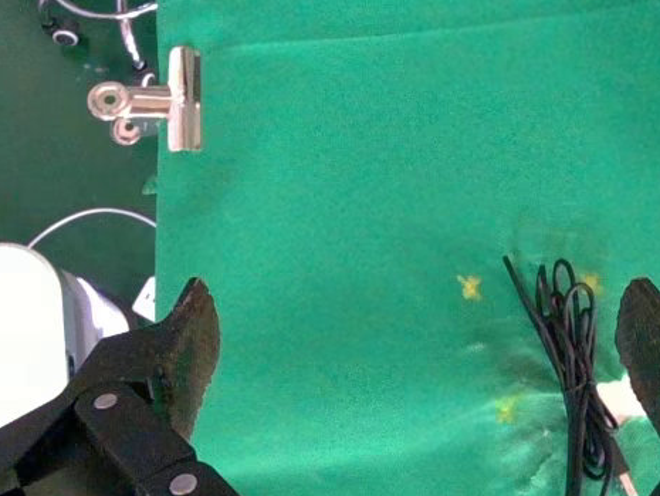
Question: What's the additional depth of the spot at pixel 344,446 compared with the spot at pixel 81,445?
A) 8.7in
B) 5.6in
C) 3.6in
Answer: A) 8.7in

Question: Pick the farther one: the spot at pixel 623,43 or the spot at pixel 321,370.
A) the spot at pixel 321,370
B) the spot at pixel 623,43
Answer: B) the spot at pixel 623,43

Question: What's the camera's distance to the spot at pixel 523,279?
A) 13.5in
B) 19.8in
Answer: A) 13.5in

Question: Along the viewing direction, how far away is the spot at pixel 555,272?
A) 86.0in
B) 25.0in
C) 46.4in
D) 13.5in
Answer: D) 13.5in

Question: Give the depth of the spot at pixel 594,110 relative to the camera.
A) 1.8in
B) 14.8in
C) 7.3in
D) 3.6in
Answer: B) 14.8in

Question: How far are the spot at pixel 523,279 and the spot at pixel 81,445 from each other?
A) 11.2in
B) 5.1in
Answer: A) 11.2in

